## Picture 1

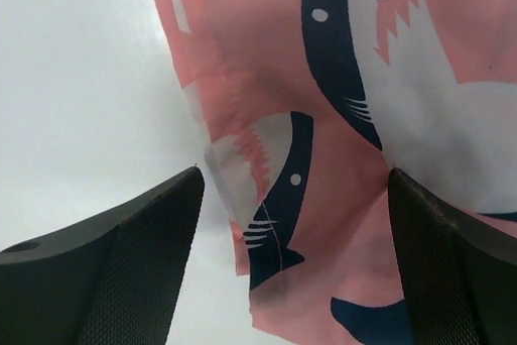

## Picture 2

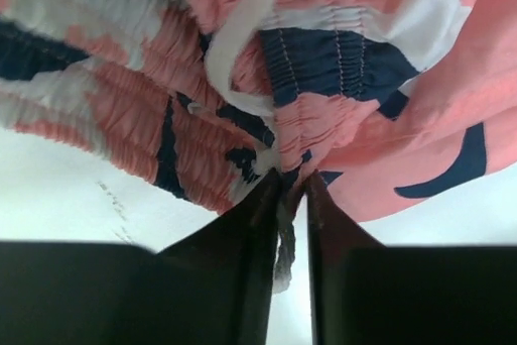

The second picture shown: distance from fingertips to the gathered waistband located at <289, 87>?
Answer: 51 millimeters
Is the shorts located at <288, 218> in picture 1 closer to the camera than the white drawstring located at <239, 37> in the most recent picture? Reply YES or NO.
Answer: NO
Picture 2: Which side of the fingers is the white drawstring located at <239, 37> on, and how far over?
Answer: Left 11 millimeters
